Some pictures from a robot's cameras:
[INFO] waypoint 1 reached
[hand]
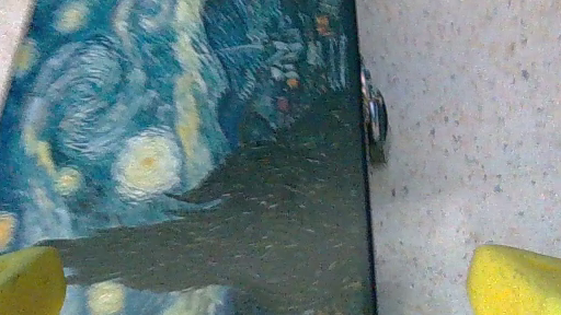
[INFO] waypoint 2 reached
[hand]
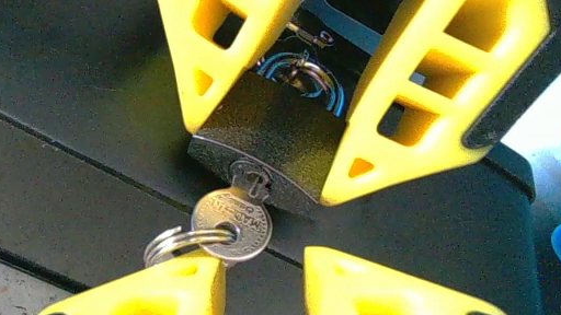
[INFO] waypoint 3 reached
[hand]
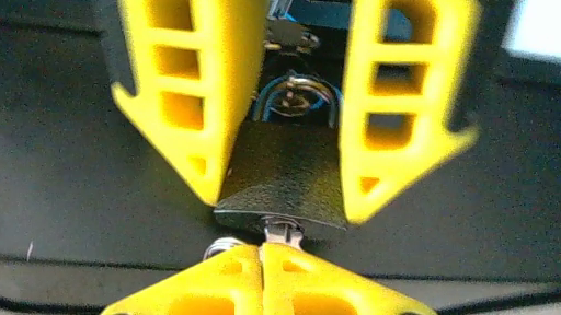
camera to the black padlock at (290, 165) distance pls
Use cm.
10.3
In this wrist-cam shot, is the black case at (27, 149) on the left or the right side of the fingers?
left
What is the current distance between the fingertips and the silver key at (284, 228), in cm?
1.2
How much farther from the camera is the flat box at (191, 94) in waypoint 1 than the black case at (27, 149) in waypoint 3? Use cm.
6.8
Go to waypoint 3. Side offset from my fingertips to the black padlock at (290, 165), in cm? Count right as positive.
0.6
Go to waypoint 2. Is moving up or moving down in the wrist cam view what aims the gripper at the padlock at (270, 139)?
up
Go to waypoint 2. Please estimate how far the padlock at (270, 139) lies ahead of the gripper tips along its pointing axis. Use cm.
1.6
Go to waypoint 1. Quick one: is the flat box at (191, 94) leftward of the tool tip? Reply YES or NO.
YES.
